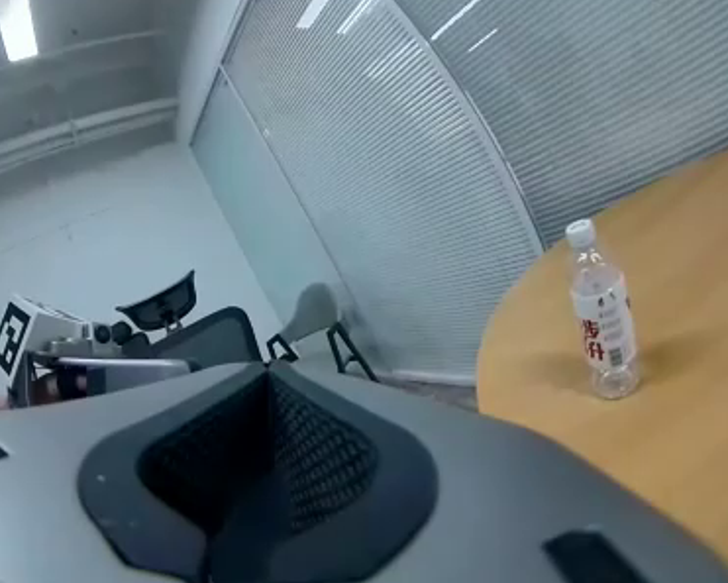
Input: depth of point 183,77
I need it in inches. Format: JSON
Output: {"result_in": 67.5}
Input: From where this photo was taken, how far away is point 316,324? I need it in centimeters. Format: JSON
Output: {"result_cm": 173.0}
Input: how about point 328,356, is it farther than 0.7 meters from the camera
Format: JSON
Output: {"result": true}
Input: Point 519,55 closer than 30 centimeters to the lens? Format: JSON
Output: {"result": false}
